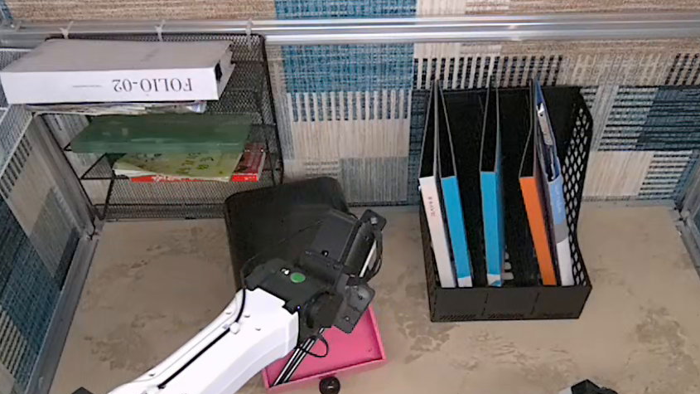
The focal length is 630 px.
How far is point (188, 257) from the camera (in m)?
1.164
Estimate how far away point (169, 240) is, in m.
1.190
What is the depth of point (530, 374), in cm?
100.3
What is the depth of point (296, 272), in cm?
62.9
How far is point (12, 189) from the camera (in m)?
1.021
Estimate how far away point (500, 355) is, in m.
1.028
